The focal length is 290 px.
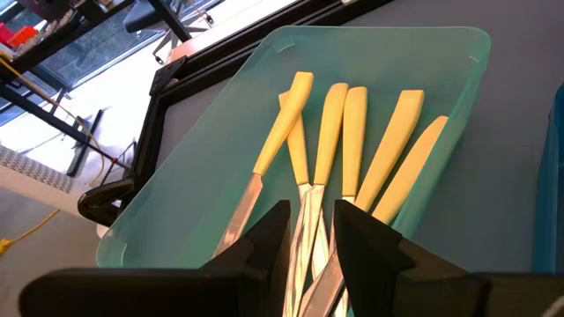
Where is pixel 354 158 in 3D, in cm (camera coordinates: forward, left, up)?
(22.2, -5.4, 0.2)

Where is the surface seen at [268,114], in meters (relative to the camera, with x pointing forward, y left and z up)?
(0.287, 0.016, 0.047)

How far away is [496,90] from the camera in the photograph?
0.702 ft

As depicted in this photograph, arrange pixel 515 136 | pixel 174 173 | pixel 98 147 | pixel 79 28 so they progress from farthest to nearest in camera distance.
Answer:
pixel 98 147
pixel 79 28
pixel 174 173
pixel 515 136

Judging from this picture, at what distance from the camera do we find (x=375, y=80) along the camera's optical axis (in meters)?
0.25

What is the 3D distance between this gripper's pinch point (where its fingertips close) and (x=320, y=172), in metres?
0.12

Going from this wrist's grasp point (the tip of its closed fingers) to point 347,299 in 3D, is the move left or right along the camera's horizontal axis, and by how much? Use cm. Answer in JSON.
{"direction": "right", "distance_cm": 2.9}

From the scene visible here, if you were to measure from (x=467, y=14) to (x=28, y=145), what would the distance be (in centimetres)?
369.1

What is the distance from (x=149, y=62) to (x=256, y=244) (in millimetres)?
3134

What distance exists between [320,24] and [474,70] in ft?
0.71

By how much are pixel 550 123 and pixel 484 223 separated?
69 millimetres

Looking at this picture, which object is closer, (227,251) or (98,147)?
(227,251)

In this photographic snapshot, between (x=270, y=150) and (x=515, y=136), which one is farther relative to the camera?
(x=270, y=150)

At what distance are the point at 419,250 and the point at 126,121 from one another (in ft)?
8.62

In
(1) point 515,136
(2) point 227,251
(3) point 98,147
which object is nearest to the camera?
(2) point 227,251

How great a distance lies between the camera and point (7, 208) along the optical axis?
2.39 metres

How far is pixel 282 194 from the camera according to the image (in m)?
0.24

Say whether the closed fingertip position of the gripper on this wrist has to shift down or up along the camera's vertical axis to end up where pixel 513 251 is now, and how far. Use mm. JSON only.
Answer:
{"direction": "down", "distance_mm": 31}

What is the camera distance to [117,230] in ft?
0.71

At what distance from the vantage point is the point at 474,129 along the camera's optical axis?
205 mm

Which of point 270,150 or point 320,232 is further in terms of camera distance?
point 270,150

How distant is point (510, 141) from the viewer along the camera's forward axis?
0.19 metres

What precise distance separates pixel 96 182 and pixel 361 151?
2259mm

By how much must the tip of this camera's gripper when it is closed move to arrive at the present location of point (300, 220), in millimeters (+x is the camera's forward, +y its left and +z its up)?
(107, -2, -26)

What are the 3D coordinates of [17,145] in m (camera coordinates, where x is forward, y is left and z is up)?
(2.874, 2.723, 0.160)

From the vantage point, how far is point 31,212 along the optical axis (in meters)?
2.19

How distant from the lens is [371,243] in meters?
0.07
